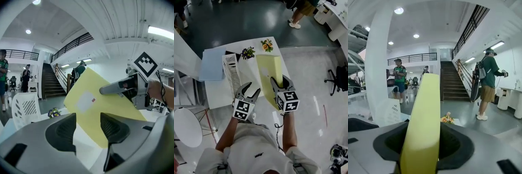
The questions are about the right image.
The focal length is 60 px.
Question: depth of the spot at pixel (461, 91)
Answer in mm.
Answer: 3022 millimeters.

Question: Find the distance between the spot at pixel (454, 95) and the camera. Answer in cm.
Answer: Estimated at 281.5 centimeters.

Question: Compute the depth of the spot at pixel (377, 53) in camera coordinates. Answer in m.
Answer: Somewhere near 0.607 meters.

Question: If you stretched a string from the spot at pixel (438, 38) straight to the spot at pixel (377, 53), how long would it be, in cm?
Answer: I get 681.8 centimeters.

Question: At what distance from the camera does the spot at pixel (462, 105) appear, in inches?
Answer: Depth: 88.0 inches.

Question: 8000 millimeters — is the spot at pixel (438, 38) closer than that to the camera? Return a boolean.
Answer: True

